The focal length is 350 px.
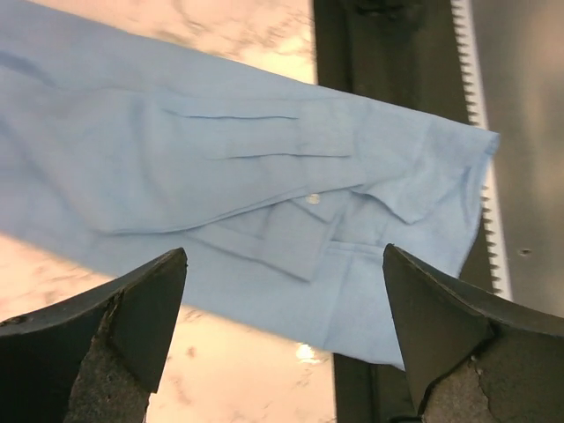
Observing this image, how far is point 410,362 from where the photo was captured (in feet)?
0.385

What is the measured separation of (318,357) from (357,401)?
0.171 ft

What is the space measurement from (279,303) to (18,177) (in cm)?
33.4

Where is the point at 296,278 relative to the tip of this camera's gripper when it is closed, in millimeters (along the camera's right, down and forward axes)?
(11, 46, 192)

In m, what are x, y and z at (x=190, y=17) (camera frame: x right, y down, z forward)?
(-0.113, -0.230, 0.402)

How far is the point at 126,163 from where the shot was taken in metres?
0.359

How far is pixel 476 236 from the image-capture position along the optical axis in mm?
324

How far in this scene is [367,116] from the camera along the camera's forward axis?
1.156 ft

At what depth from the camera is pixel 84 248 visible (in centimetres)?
35.7

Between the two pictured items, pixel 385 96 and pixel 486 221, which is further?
pixel 385 96

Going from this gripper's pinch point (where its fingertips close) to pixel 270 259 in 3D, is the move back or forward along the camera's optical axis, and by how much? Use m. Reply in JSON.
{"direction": "forward", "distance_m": 0.197}

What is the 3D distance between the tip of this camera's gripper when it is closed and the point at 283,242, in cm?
19.7

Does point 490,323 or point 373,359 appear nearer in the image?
point 490,323

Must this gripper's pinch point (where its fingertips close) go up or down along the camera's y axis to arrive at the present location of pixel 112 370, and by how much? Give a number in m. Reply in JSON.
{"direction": "down", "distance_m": 0.021}

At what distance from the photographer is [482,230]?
1.064 ft

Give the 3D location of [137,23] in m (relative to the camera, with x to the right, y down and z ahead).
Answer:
(-0.179, -0.228, 0.410)

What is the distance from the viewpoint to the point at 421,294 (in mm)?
107

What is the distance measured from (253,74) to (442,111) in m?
0.204

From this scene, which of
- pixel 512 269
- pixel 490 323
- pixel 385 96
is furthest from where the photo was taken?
pixel 385 96

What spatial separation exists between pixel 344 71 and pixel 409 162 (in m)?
0.122

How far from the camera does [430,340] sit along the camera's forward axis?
100 millimetres

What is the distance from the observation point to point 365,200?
1.104 ft

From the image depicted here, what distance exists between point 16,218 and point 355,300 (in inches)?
14.88

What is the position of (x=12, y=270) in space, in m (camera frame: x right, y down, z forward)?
(-0.304, 0.065, 0.379)

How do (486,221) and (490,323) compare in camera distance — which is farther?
(486,221)

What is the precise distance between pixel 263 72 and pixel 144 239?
21.8cm

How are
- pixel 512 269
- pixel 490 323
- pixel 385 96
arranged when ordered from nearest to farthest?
pixel 490 323 → pixel 512 269 → pixel 385 96
